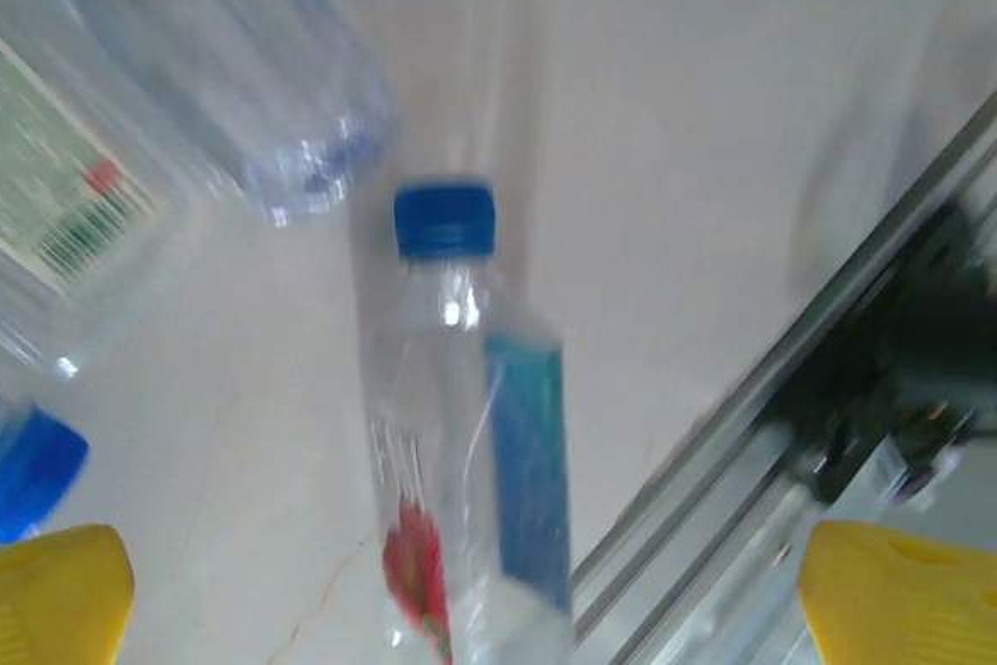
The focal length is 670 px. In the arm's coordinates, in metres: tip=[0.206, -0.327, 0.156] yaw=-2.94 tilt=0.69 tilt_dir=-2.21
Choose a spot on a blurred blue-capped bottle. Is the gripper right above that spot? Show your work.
Blurred blue-capped bottle: at (461, 447)
Spot straight below the gripper: (242, 422)
Gap right in the image ≈ 0.052 m
Gap up in the image ≈ -0.006 m
Image right, in the arm's axes = (cos(yaw), sin(yaw)) = (cos(-2.94), sin(-2.94)) = (-0.980, -0.200)
Image up, in the arm's axes = (-sin(yaw), cos(yaw)) = (0.200, -0.980)
Move = gap right × image right + gap up × image up = 0.052 × (-0.980, -0.200) + (-0.006) × (0.200, -0.980) = (-0.052, -0.005) m
New position = tip + move = (0.206, -0.327) + (-0.052, -0.005) = (0.154, -0.332) m
Length of the move = √((-0.052)² + (-0.005)²) = 0.052 m
Lined up (within 0.02 m)? 0.052 ≥ 0.02, so no
